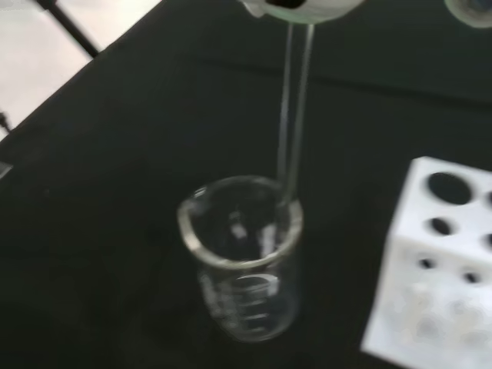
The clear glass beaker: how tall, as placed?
9.7 cm.

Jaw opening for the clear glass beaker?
6.6 cm.

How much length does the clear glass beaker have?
11.3 cm.

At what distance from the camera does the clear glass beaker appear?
30.9 cm.

